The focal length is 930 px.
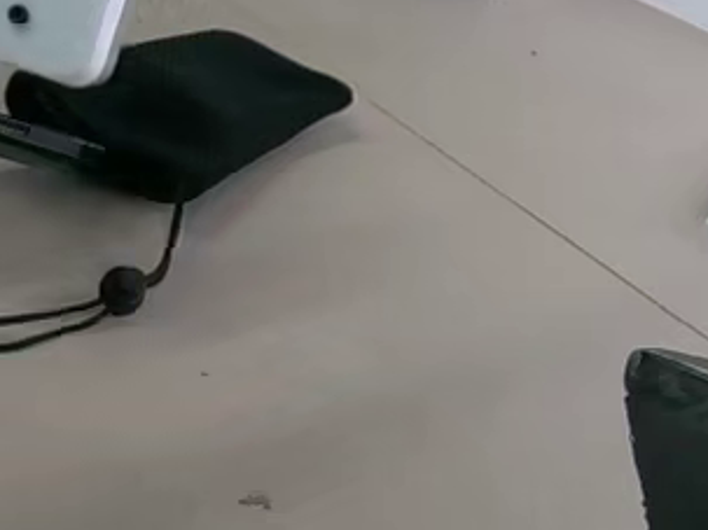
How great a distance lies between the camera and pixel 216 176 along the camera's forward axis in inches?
14.15

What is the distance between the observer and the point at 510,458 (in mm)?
292

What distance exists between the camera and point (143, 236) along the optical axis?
344 millimetres

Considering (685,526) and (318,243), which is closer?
(685,526)

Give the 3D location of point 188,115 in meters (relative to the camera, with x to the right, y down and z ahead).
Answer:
(-0.066, -0.060, 0.366)

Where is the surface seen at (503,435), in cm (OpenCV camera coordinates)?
(4.6, 5.4, 30.0)

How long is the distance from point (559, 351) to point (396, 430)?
88 mm

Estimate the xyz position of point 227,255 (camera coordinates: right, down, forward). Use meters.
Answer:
(-0.048, -0.003, 0.348)

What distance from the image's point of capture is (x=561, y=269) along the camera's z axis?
403 millimetres

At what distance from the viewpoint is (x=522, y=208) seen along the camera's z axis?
442 mm

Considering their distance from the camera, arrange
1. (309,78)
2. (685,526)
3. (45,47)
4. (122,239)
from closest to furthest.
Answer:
(685,526) < (45,47) < (122,239) < (309,78)

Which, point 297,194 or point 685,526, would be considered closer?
point 685,526

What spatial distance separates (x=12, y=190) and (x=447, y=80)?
0.949 feet

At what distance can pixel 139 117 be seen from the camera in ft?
1.170

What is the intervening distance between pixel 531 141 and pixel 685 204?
8.1 cm

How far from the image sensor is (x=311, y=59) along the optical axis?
0.532m

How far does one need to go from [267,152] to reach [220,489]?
0.209m

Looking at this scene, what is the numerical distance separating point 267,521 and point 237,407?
0.044m

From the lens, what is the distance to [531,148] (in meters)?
0.499

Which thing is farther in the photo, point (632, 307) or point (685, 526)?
point (632, 307)

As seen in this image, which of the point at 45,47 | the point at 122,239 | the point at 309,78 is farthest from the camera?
the point at 309,78

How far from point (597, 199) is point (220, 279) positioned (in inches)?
8.40

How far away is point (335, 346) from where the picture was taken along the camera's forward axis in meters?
0.318
